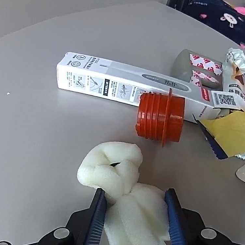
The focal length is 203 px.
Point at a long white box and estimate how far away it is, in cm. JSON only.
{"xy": [119, 83], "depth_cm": 16.2}
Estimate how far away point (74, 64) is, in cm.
15.7
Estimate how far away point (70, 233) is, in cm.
7.5
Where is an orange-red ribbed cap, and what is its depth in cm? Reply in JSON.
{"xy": [160, 115], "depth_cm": 13.3}
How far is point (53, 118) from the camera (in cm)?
15.4
